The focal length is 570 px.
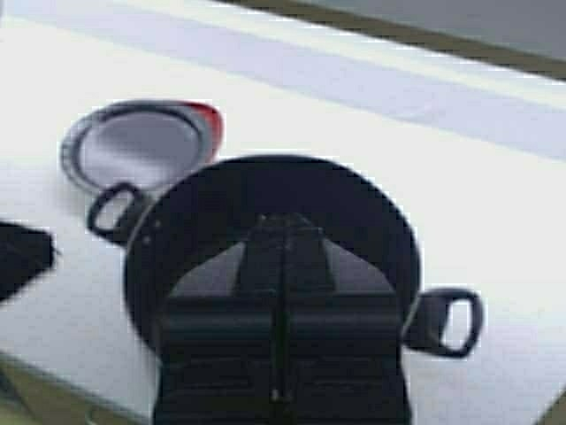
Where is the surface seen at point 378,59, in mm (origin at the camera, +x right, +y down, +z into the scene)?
(102, -200, 812)

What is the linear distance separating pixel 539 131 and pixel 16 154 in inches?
28.85

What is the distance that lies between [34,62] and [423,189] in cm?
68.7

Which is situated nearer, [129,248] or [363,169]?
[129,248]

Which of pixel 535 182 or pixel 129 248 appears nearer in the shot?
pixel 129 248

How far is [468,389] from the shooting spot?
59.6cm

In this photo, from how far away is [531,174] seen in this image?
823mm

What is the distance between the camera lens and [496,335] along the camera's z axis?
0.644 metres

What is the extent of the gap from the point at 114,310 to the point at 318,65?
0.449 m

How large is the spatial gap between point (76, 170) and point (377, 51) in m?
0.450

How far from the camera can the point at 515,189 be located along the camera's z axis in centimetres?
80.8

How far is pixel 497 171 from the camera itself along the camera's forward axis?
82.7 cm

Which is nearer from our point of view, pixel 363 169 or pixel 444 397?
pixel 444 397

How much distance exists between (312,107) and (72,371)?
513mm

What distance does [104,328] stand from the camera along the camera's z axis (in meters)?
0.619

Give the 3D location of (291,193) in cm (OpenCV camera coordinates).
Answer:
(-2.0, -0.6, 68.5)

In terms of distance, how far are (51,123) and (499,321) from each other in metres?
0.691

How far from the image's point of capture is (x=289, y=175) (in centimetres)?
67.7

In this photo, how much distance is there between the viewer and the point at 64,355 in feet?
1.949

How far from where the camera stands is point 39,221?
0.716 metres

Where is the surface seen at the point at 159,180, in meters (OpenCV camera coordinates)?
(-0.203, -0.025, 0.771)
